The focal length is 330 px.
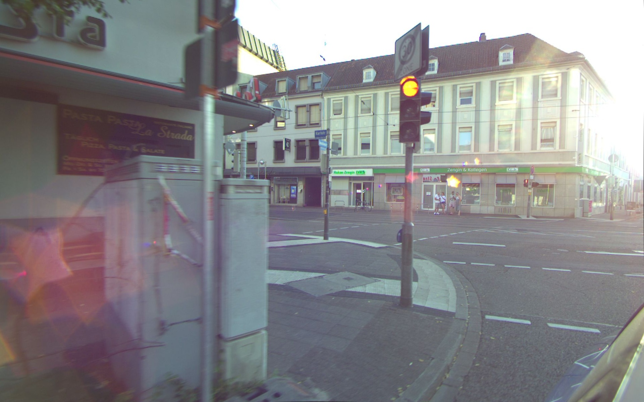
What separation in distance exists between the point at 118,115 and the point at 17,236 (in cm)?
339

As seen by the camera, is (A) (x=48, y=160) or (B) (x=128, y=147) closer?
(A) (x=48, y=160)

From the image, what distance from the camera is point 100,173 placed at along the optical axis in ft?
16.9

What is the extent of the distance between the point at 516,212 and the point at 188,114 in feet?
88.8

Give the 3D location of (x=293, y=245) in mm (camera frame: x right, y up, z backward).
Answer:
(-691, -1316, -9443)

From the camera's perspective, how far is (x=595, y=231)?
1347 cm

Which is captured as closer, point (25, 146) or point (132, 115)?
point (25, 146)

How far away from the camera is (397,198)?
119 feet

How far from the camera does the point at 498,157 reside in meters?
26.7

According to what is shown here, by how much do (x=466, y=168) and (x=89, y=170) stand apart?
27.2 m

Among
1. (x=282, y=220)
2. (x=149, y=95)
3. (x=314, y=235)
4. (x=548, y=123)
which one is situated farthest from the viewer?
(x=548, y=123)

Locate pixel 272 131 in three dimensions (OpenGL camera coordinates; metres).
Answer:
(-4.87, 6.78, -35.75)

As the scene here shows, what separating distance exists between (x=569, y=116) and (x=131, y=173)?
2953cm

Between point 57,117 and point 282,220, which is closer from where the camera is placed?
point 57,117

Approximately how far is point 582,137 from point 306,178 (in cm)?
2305

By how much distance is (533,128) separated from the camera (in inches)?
1010

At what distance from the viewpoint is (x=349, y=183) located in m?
32.2

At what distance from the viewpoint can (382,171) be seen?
101 feet

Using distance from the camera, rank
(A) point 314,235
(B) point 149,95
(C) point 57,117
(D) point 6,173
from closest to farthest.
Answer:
(B) point 149,95 < (D) point 6,173 < (C) point 57,117 < (A) point 314,235

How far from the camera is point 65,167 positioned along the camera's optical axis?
4816mm

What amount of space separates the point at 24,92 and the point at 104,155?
119 centimetres

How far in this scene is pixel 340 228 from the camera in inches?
545

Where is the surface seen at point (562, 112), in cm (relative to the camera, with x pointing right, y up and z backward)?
(1832, 612, -2486)
